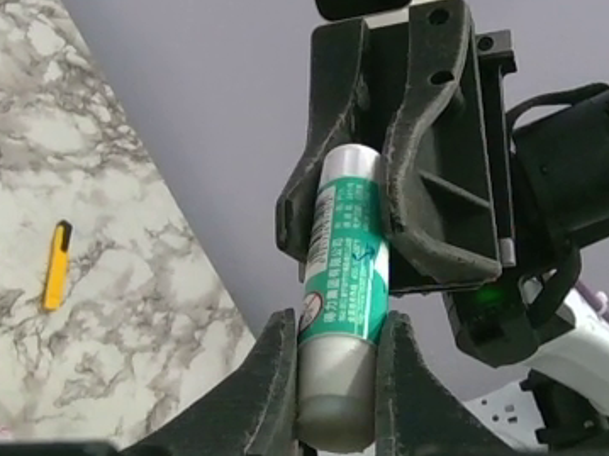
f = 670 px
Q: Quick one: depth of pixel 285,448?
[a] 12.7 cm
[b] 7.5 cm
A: b
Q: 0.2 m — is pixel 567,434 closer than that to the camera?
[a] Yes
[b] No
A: b
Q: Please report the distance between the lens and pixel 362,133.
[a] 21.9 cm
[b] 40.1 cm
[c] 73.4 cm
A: a
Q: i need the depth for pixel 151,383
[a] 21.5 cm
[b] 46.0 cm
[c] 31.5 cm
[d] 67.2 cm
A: d
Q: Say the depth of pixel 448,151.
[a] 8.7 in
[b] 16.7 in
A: a
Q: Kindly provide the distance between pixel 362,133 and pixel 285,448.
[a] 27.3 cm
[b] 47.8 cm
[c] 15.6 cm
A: c
